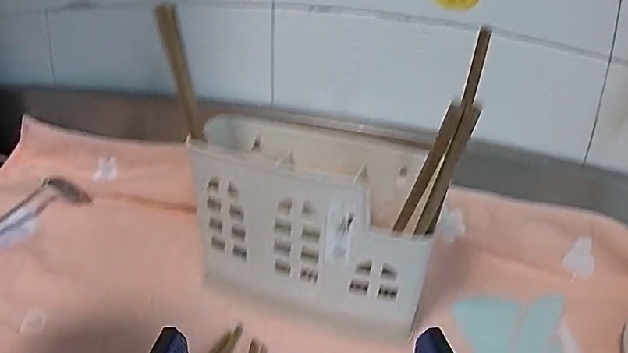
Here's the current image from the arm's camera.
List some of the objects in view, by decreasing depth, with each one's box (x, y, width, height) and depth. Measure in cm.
white plastic container: [188, 115, 244, 222]; 34.1 cm
wooden chopstick: [154, 3, 50, 138]; 30.4 cm
wooden chopstick: [416, 104, 65, 131]; 29.5 cm
wooden chopstick: [392, 102, 70, 131]; 23.6 cm

